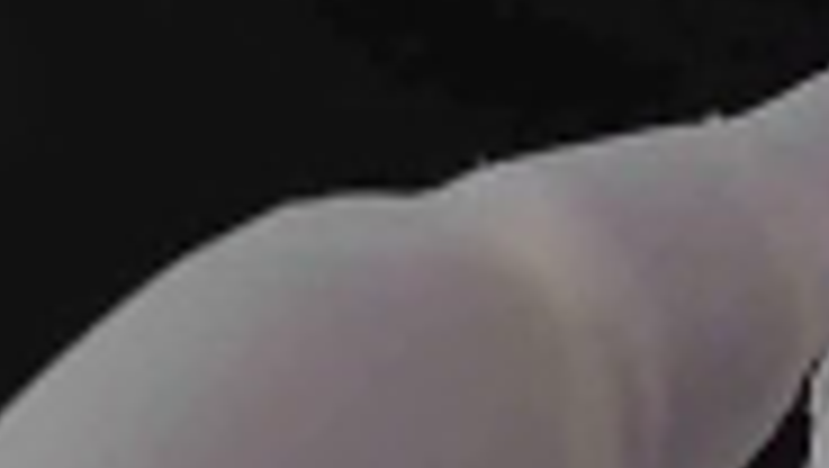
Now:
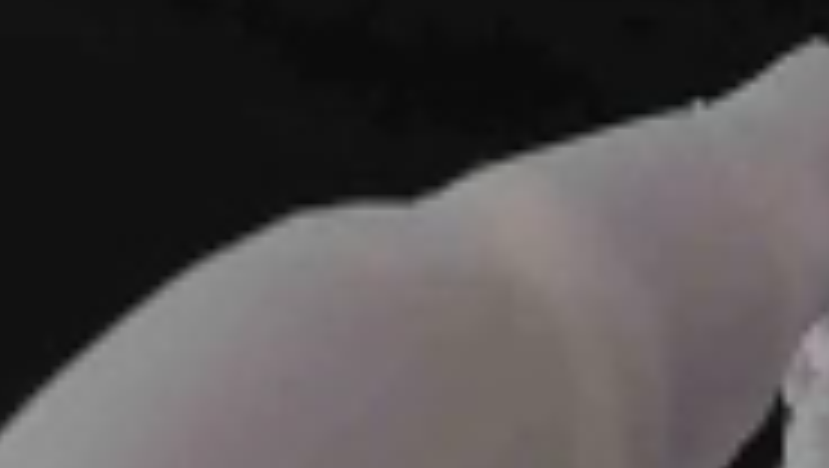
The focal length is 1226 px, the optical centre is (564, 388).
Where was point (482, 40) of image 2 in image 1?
[529, 15]
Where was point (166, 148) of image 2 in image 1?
[214, 89]
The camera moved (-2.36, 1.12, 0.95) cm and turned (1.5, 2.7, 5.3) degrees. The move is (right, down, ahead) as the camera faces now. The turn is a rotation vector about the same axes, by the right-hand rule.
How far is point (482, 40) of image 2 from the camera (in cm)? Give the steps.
Same point in image 1: (529, 15)
Lens distortion: too large to triangulate
Estimated depth ≈ 79.9 cm
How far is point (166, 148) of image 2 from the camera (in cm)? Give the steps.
Same point in image 1: (214, 89)
Lens distortion: too large to triangulate
Estimated depth ≈ 81.1 cm
